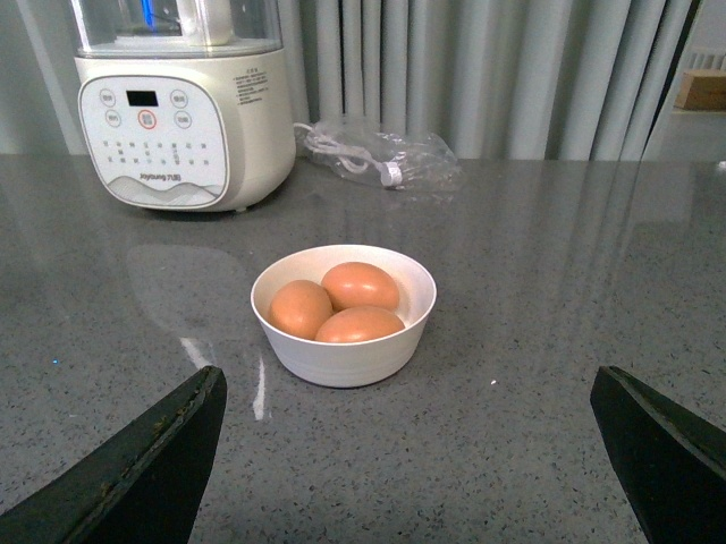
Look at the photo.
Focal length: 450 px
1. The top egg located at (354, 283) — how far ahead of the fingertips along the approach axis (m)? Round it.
About 0.19 m.
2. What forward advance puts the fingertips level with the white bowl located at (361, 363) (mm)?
About 121 mm.
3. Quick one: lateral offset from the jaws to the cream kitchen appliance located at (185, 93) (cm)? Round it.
18 cm to the left.
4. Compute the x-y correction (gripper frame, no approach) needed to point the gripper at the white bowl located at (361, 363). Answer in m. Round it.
0.01 m to the left and 0.10 m down.
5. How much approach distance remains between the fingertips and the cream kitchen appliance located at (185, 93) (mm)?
About 371 mm.
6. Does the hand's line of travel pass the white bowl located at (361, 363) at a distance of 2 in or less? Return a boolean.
False
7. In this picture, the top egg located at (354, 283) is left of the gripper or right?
Left.
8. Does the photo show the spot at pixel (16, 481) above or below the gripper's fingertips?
Below.
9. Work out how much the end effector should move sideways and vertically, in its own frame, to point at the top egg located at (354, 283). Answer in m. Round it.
0.02 m to the left and 0.09 m down.
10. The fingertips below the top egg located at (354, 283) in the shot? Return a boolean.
True.
